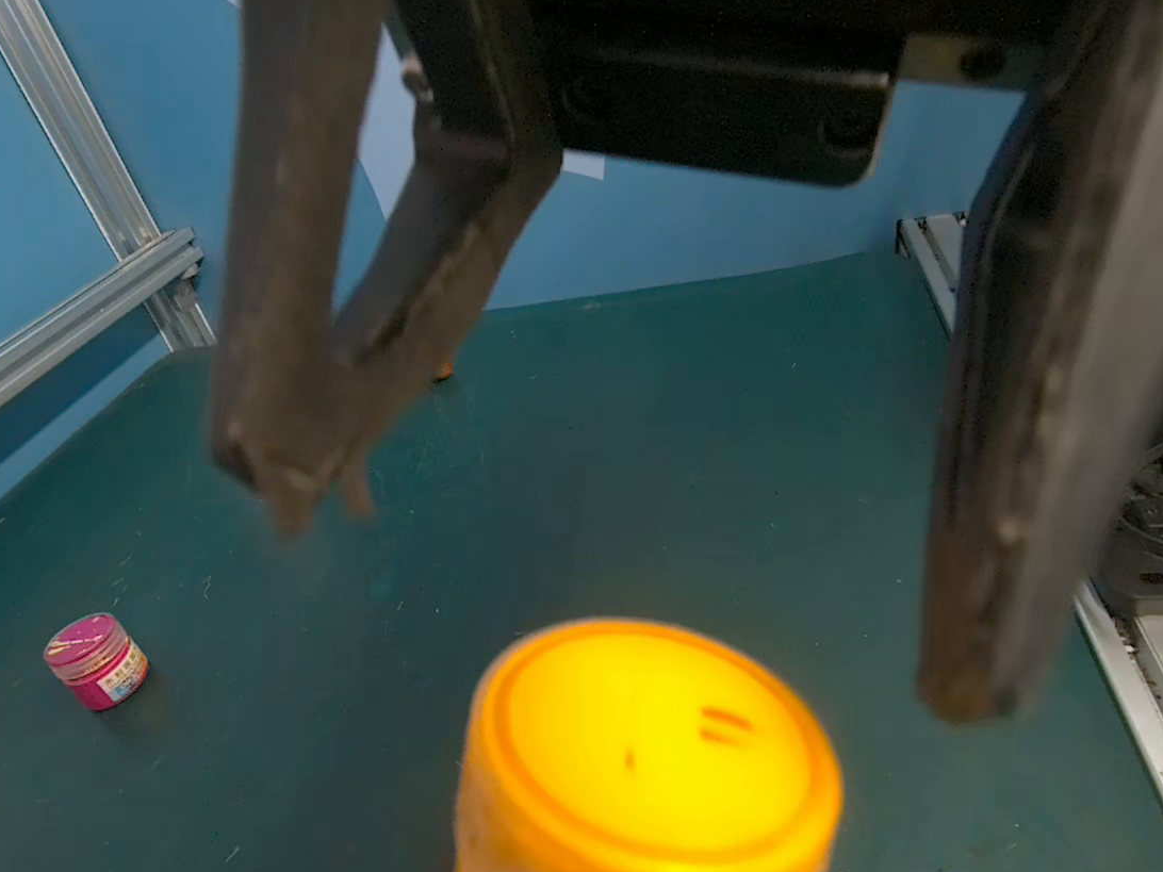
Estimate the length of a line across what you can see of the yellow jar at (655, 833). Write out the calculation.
True span ≈ 3.2 cm
Opposite edges: (456, 817), (829, 848)
Span in pixels = √((829 - 456)² + (848 - 817)²) = 374 px
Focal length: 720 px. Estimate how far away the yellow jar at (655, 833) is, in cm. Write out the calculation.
Depth = focal length · true span / span in pixels = 720 · 3.2 / 374 = 6.2 cm
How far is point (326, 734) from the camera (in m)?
0.315
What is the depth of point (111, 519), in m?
0.485
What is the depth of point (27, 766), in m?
0.332
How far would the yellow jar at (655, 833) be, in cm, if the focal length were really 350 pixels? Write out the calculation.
Depth = focal length · true span / span in pixels = 350 · 3.2 / 374 = 3.0 cm
